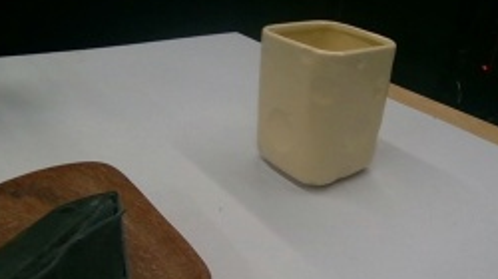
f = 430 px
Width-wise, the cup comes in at 98 mm.
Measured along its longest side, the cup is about 141 mm.
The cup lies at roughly 301 mm from the camera.
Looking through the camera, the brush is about 203 mm away.
